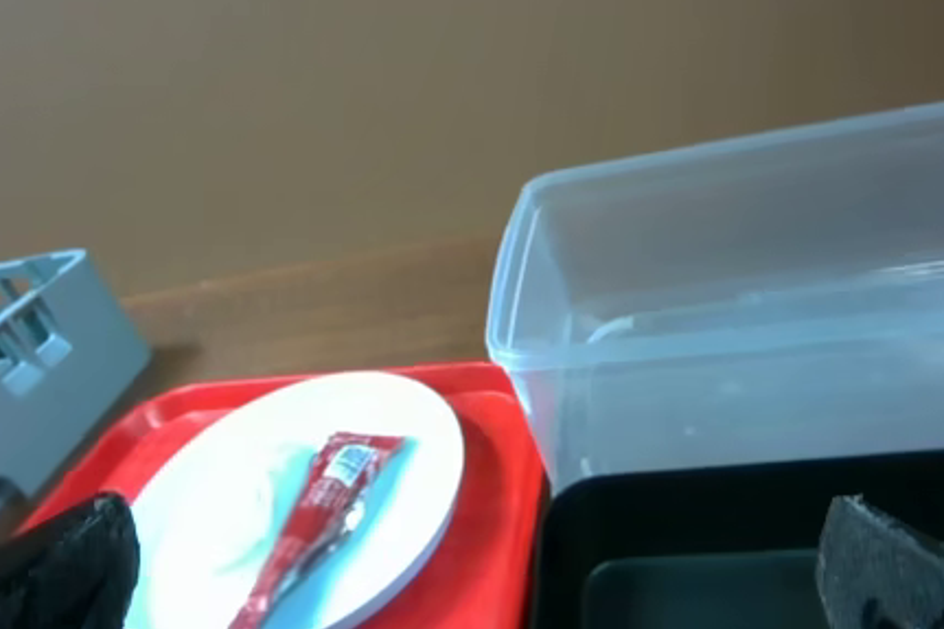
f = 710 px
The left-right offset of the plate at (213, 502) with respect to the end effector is 148 millimeters left.
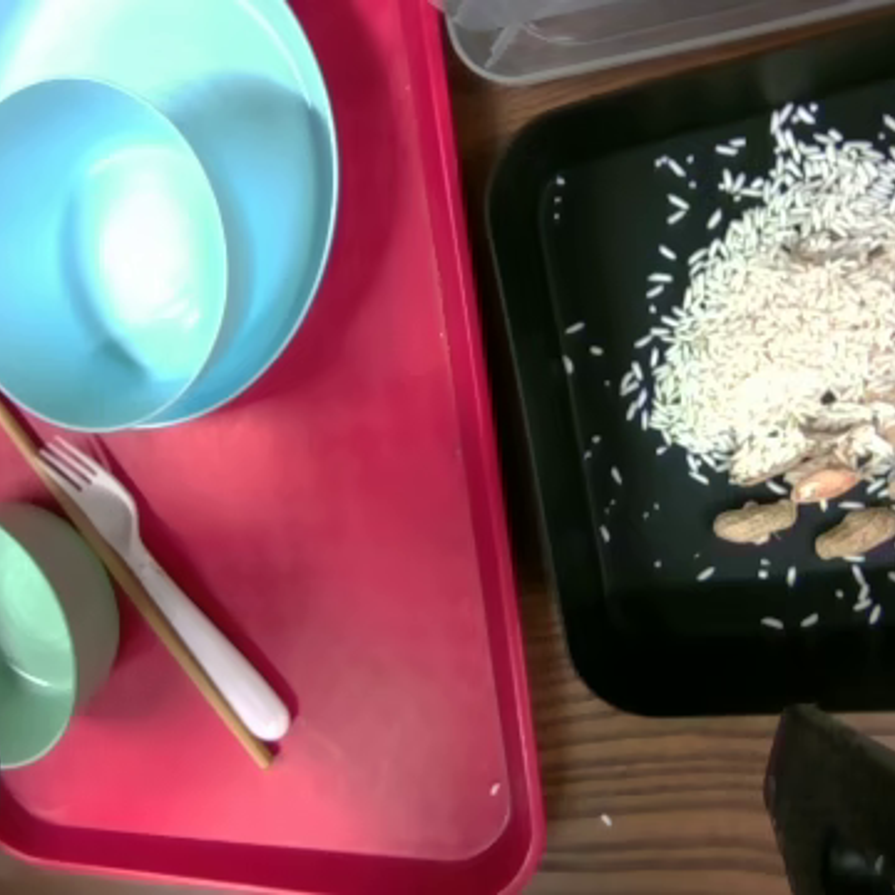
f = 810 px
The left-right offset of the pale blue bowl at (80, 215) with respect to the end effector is 123 millimeters left.
